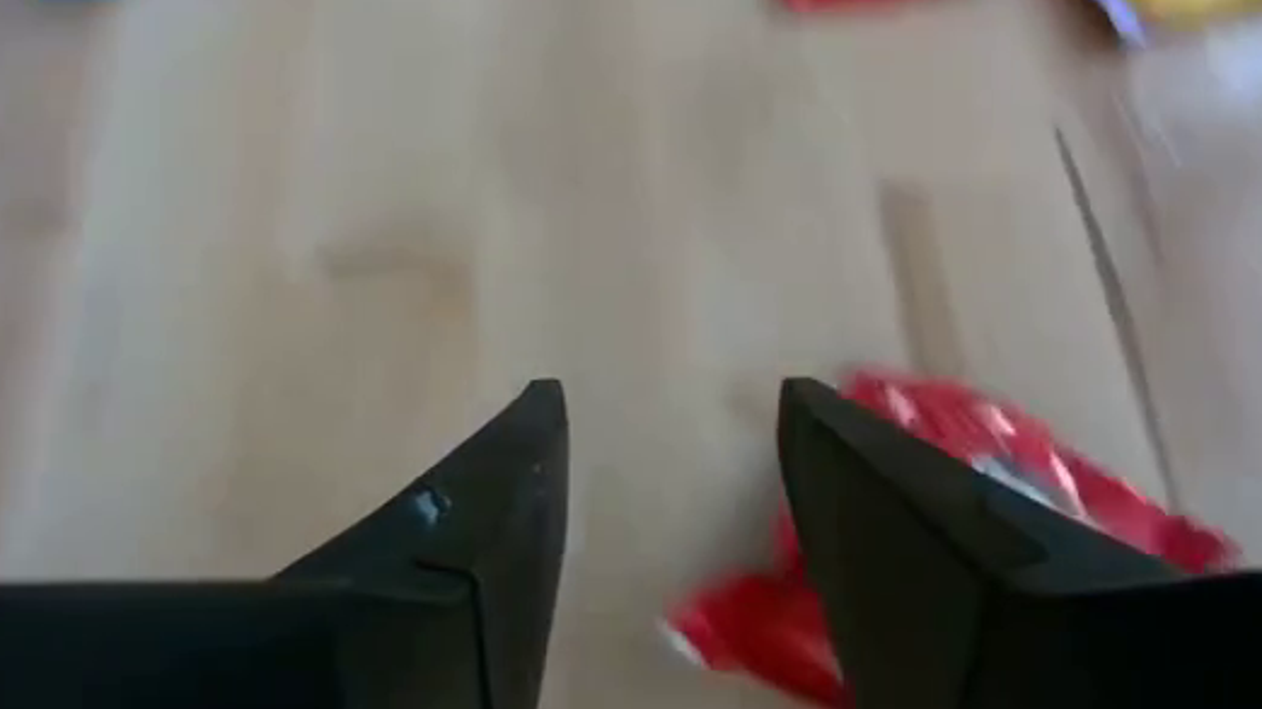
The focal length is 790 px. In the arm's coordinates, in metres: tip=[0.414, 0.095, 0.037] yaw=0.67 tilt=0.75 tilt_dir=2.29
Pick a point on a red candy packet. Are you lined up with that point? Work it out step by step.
Red candy packet: at (750, 627)
Going straight down, the gripper lands at: (684, 472)
Error right in the image ≈ 0.010 m
Error up in the image ≈ -0.027 m
Image right, in the arm's axes = (cos(yaw), sin(yaw)) = (cos(0.67), sin(0.67)) = (0.784, 0.621)
Image up, in the arm's axes = (-sin(yaw), cos(yaw)) = (-0.621, 0.784)
Move = error right · image right + error up · image up = 0.010 · (0.784, 0.621) + (-0.027) · (-0.621, 0.784) = (0.025, -0.015) m
New position = tip + move = (0.414, 0.095) + (0.025, -0.015) = (0.439, 0.080) m
Distance to move = √(0.025² + (-0.015)²) = 0.029 m
Lined up (within 0.02 m)? 0.029 ≥ 0.02, so no
